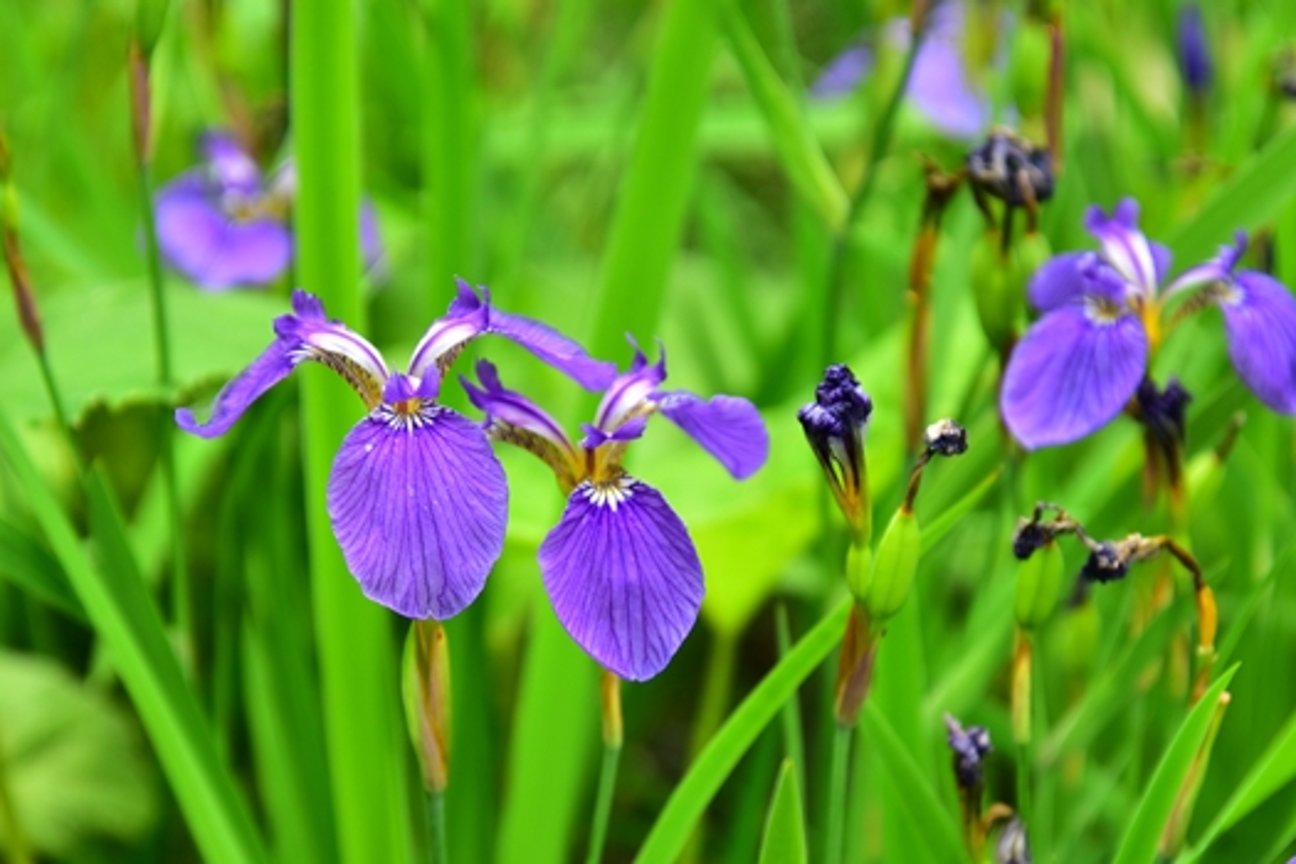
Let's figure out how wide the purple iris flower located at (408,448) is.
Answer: approx. 3.0 inches
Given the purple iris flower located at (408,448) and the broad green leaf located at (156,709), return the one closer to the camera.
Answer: the purple iris flower
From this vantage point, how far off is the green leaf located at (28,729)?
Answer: approx. 32.5 inches
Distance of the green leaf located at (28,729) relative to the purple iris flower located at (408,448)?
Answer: approx. 14.1 inches
